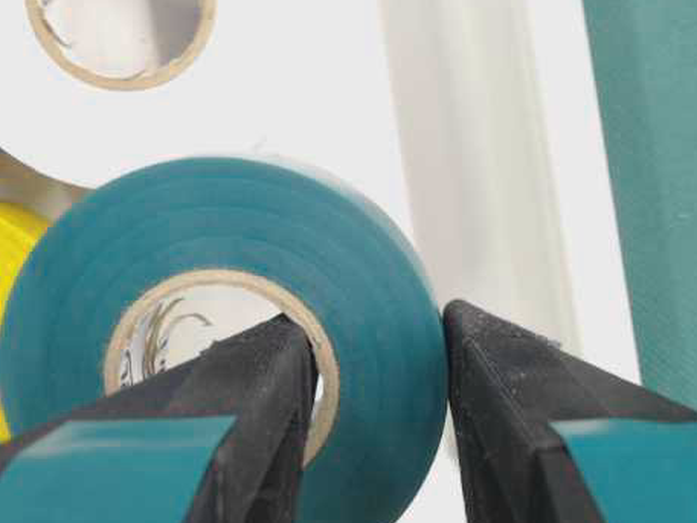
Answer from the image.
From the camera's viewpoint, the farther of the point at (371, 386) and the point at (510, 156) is the point at (510, 156).
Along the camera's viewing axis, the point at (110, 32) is 222 mm out.
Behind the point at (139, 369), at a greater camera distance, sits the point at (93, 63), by 72 mm.
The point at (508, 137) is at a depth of 192 mm.
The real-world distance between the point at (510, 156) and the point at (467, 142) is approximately 18 mm.
